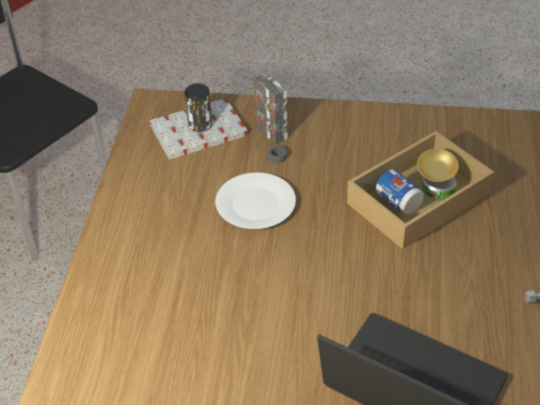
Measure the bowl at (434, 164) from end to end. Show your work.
Real span ≈ 10.0 cm
Edge pixels: (417, 164), (457, 164)
Apparent span = 457 − 417 = 40 px
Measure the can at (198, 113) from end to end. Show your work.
Real span ≈ 13.3 cm
Edge pixels: (196, 83), (200, 132)
Apparent span = √((200 − 196)² + (132 − 83)²) = 49 px
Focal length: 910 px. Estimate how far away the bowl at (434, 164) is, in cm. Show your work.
Distance = focal length × real span / apparent span = 910 × 10.0 / 40 = 227.5 cm
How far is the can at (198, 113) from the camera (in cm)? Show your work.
Distance = focal length × real span / apparent span = 910 × 13.3 / 49 = 247.0 cm
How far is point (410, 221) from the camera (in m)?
2.12
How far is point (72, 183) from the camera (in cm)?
358.0
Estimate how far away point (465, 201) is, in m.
2.23
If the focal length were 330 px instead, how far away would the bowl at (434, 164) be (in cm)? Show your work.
Distance = focal length × real span / apparent span = 330 × 10.0 / 40 = 82.5 cm
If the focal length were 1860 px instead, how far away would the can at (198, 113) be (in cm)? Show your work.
Distance = focal length × real span / apparent span = 1860 × 13.3 / 49 = 504.9 cm
